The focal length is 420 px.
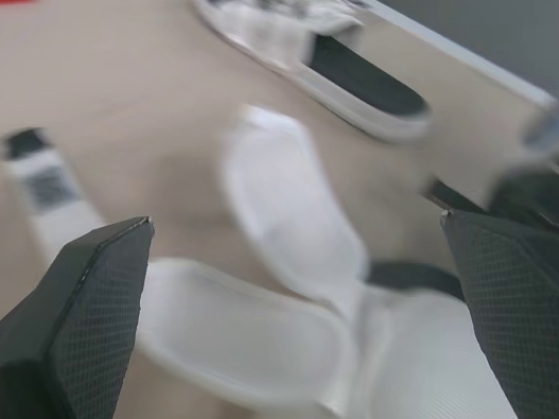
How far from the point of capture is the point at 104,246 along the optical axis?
0.074 meters

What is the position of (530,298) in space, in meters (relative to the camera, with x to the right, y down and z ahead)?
(0.042, 0.015, 0.071)

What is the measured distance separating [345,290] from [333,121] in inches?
9.04

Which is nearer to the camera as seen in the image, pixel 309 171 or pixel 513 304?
pixel 513 304

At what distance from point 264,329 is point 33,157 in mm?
171

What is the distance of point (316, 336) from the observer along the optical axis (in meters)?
0.154

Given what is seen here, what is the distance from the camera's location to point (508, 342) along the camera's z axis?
78mm

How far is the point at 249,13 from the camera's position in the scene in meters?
0.379

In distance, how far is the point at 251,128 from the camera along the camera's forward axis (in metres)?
0.182

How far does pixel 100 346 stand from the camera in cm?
6.9

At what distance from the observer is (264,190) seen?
0.176 metres

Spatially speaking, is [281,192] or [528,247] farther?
[281,192]

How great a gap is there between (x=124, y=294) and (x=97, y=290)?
0.045 feet

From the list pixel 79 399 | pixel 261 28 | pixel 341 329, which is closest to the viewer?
pixel 79 399

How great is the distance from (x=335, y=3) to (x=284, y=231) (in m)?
0.308

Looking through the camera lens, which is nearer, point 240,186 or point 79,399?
point 79,399

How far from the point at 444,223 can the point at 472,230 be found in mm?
15

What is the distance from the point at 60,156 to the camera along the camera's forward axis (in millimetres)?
240

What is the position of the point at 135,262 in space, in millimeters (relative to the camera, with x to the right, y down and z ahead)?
(-31, 11, 90)

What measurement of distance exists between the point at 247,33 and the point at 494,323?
0.359m

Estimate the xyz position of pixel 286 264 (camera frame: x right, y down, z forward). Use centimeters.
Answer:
(0.3, 2.2, 16.5)

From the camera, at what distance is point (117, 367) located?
0.077 m

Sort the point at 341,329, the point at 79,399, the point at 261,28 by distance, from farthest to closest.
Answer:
the point at 261,28
the point at 341,329
the point at 79,399
